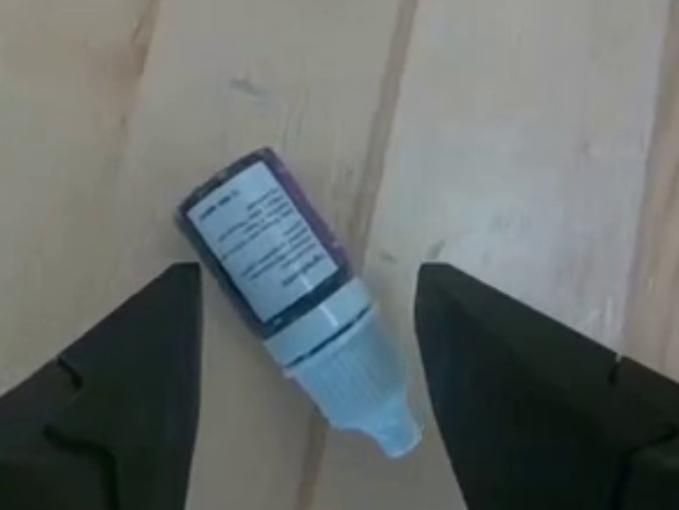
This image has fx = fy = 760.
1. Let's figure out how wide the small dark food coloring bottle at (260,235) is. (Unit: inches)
0.7 in
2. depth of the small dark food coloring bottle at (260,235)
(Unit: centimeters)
11.0 cm
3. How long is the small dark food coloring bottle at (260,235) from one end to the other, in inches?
2.1 in
